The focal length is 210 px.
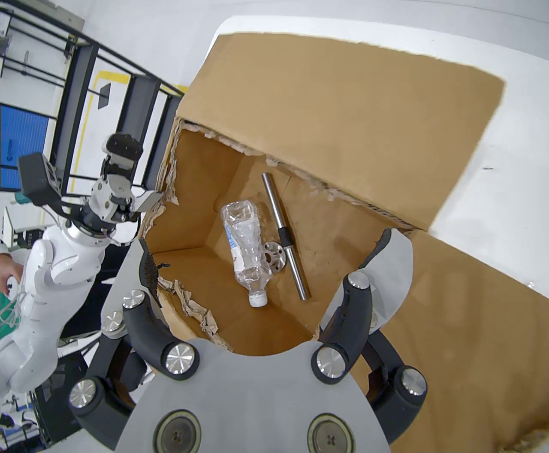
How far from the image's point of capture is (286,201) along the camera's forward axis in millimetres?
361

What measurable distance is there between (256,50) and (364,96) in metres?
0.132

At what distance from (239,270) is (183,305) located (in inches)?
4.03

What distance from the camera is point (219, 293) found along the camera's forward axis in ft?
1.093

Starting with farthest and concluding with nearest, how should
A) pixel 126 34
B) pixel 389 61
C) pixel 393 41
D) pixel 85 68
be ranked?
pixel 126 34 → pixel 85 68 → pixel 393 41 → pixel 389 61

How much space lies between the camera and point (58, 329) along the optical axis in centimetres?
39.2

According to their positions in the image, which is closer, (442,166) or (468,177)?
(442,166)

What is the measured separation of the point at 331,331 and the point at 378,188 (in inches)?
4.62

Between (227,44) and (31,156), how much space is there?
0.893 feet

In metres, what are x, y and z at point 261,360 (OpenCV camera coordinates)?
(0.001, 0.040, 0.060)

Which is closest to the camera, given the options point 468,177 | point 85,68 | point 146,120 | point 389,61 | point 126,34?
point 389,61

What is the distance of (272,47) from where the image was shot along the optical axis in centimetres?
19.8

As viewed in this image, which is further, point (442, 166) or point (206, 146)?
point (206, 146)

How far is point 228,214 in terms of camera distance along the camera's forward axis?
35.3cm

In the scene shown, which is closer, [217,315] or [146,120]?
[217,315]

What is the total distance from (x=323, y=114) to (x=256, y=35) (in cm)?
13.0

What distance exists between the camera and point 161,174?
30.3cm

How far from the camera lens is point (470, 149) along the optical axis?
11.9 centimetres

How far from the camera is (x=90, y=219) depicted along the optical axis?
1.041 ft

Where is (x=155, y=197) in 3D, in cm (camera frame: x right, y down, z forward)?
(-14.9, -3.8, 29.9)

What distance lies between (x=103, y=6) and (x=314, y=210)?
12.972ft

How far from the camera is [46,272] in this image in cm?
33.6

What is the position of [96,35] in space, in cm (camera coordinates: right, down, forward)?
(-200.6, -238.1, 238.7)
